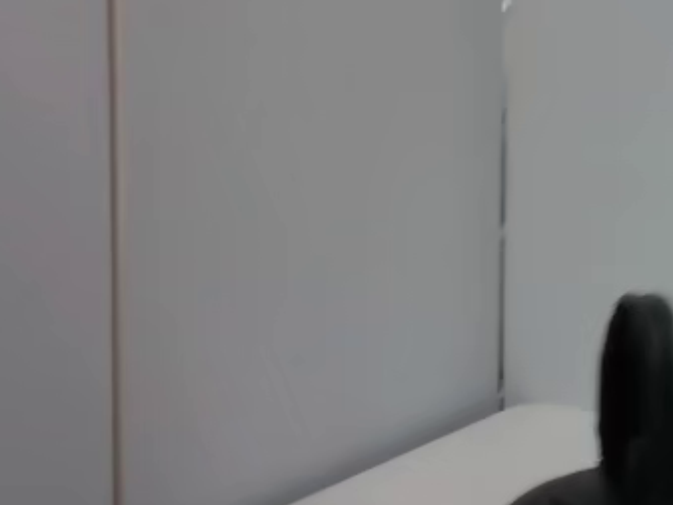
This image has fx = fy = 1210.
Estimate the camera's range to the spot at [142, 76].

58.2 cm

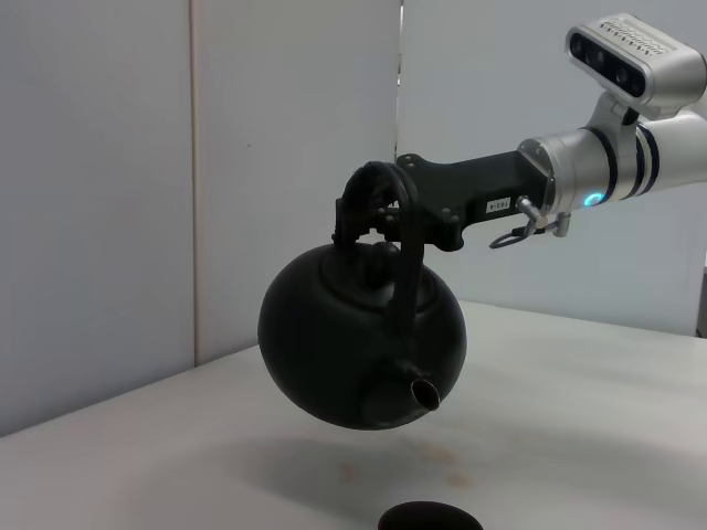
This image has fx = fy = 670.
Estimate the camera's range to the spot at [301, 310].

36.9 cm

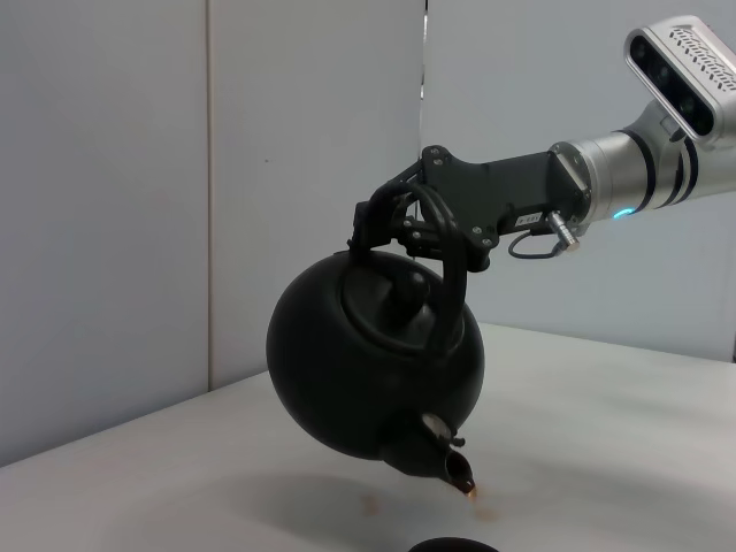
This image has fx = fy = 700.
Estimate the camera's range to the pale wall at [312, 173].

73.2 cm

